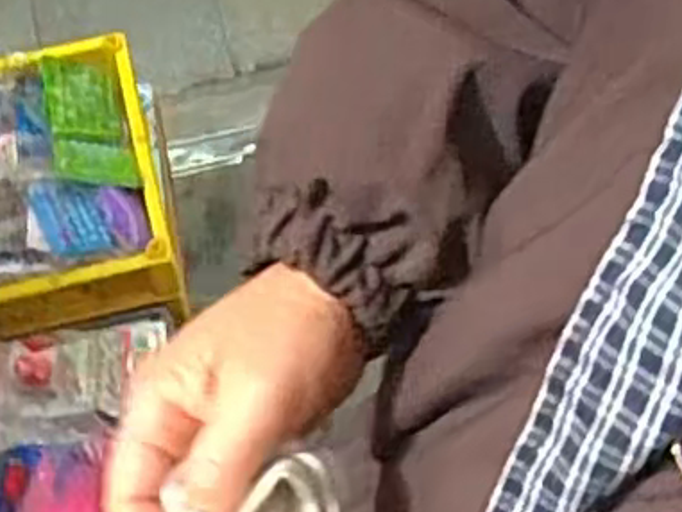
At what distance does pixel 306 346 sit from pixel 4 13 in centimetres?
158.3

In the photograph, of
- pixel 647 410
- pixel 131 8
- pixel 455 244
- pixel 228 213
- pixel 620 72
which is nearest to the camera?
pixel 647 410

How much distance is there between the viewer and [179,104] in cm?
153.8

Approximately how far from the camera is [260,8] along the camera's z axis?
6.370ft

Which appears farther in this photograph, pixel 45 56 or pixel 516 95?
pixel 45 56

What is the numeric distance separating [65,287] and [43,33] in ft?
2.899

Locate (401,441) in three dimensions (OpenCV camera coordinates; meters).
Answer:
(0.022, 0.066, 0.394)

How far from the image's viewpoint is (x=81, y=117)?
109.5 cm

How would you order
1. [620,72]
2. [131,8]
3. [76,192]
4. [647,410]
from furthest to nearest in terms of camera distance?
[131,8] > [76,192] > [620,72] > [647,410]

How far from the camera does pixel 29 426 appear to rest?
3.491 feet

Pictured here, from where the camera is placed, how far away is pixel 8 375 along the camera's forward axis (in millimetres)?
1069

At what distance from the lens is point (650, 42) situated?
323mm

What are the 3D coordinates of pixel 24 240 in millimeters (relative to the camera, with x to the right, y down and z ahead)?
(-310, -15, 1055)

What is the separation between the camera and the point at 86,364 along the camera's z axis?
109.9cm

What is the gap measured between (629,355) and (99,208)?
34.72 inches

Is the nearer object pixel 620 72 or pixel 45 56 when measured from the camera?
pixel 620 72

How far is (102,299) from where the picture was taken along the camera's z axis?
3.608ft

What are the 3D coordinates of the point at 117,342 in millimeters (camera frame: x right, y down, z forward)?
(-228, 87, 1110)

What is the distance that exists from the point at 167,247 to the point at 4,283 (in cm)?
15.8

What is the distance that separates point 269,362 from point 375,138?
8.3 centimetres

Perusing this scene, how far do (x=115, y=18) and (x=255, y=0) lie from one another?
0.256 metres

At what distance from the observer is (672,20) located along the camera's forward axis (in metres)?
0.318

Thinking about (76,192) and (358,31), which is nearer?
(358,31)
